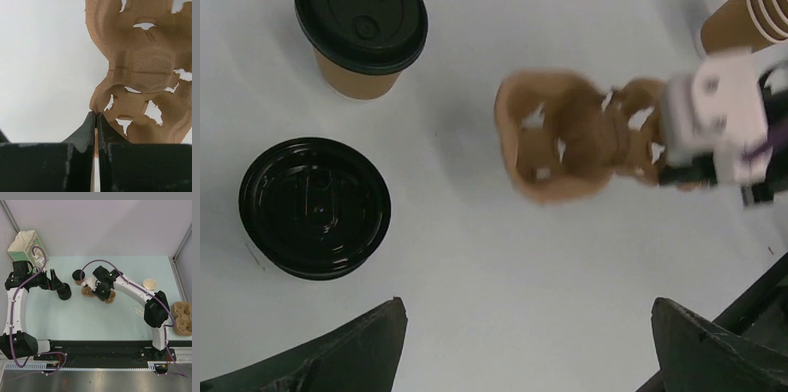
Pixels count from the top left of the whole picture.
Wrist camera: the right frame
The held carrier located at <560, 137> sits 26 cm from the gripper's fingertips.
